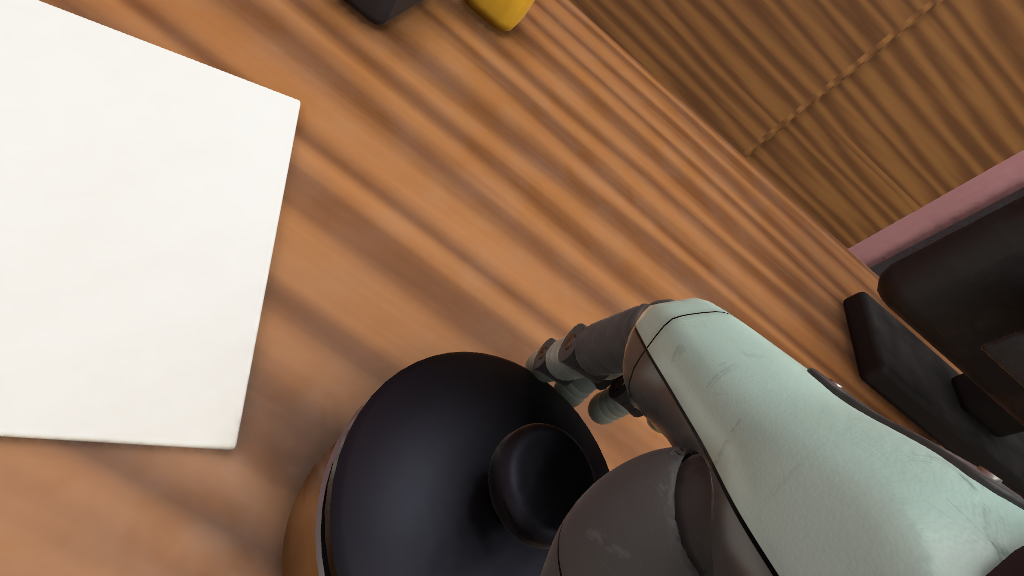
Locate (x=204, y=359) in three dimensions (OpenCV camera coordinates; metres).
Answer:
(-0.125, 0.029, 0.211)

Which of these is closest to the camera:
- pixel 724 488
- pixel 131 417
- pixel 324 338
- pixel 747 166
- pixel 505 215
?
pixel 724 488

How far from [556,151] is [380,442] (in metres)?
0.34

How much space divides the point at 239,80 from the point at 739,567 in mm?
330

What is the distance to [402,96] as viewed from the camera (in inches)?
14.79

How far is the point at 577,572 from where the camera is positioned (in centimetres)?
9.8

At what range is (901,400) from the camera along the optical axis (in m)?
0.55

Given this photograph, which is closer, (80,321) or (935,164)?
(80,321)

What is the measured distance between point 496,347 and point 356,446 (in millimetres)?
149

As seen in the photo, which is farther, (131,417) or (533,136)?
(533,136)

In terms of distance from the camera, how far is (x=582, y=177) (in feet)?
1.50

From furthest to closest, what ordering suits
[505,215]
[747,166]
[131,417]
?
[747,166] > [505,215] > [131,417]

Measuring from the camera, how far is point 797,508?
7.1cm

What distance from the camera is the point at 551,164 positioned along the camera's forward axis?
43.9 cm

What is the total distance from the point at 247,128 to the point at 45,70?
8.3cm

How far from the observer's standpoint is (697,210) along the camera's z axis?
1.805 ft

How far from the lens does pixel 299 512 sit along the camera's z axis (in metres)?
0.18

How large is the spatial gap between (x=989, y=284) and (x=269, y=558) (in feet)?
1.73

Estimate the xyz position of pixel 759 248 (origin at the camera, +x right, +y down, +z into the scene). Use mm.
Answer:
(280, -45, 589)

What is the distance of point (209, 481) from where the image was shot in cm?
19.4

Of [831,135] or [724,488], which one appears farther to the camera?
[831,135]

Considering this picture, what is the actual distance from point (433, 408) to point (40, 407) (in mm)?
132

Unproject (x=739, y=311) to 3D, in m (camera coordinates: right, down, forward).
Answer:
(0.213, 0.022, 0.487)
